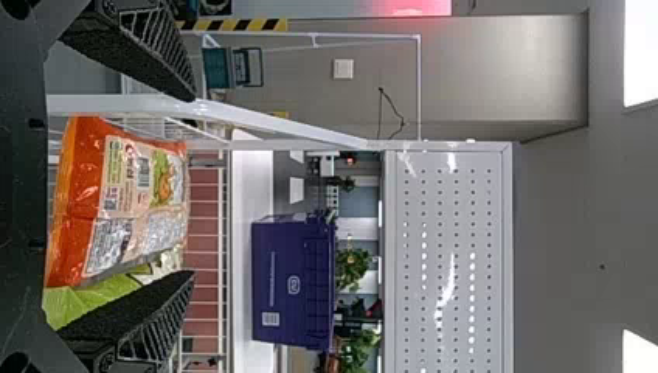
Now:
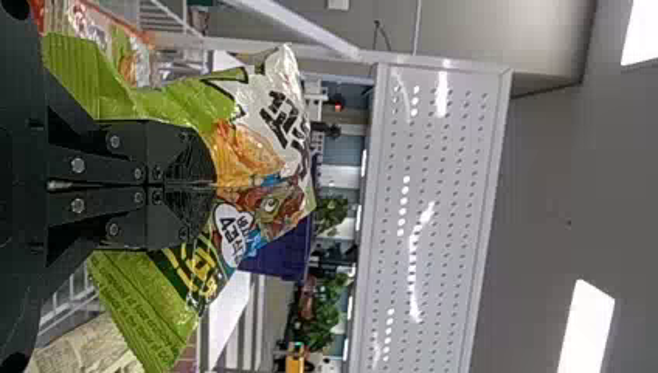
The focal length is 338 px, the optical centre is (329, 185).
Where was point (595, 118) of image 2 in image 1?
[608, 159]
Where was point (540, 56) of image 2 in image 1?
[542, 104]
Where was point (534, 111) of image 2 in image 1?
[545, 154]
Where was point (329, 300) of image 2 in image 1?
[357, 362]
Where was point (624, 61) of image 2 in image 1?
[626, 102]
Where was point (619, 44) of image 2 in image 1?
[618, 88]
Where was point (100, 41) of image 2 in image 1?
[145, 167]
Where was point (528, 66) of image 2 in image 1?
[531, 114]
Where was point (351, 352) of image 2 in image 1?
out of view
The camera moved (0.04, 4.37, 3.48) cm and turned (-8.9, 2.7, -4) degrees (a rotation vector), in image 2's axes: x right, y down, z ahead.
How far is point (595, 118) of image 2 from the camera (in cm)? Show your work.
Match in image 1: (608, 159)
Lens distortion: small
Corrected for the turn = (608, 159) rotated by (8.9, -2.7, 4) degrees = (590, 126)
Disparity in y = 126 − 118 = 8 px, too small to triangulate
Depth by eye ≈ 188.0 cm
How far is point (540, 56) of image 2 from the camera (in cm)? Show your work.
Match in image 1: (542, 104)
Lens distortion: small
Corrected for the turn = (542, 104) rotated by (8.9, -2.7, 4) degrees = (537, 64)
Disparity in y = 64 − 56 = 8 px, too small to triangulate
Depth by eye ≈ 199.5 cm
